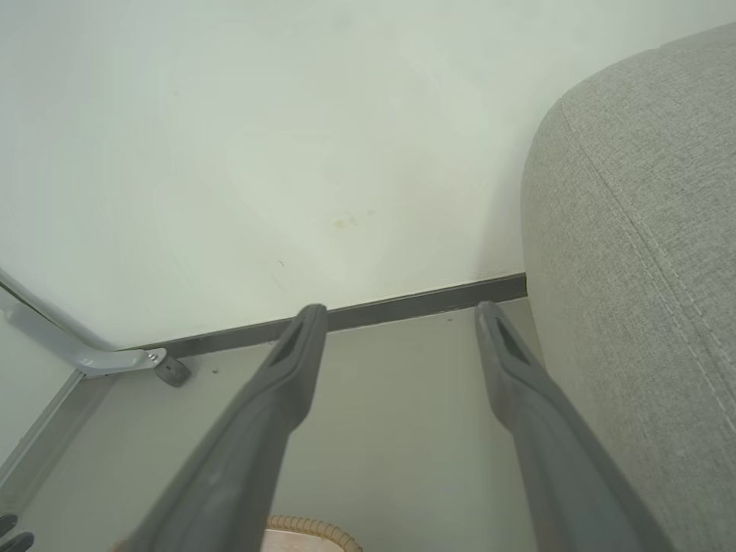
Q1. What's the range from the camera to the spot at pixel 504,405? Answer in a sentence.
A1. The distance between the lens and the spot at pixel 504,405 is 3.2 inches.

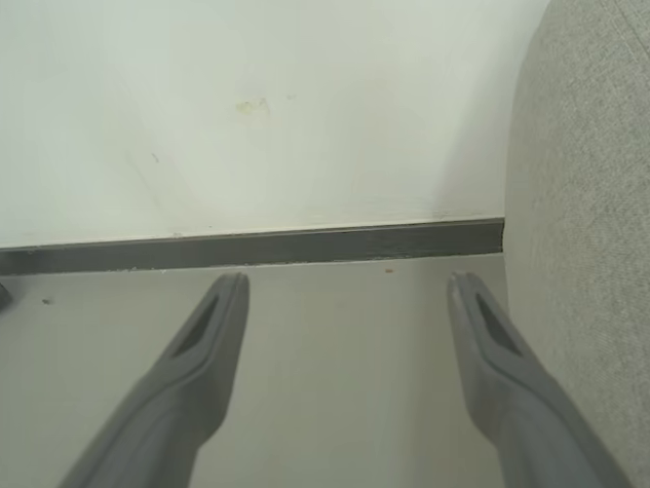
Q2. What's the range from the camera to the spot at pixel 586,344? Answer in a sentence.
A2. The distance between the lens and the spot at pixel 586,344 is 5.8 inches.

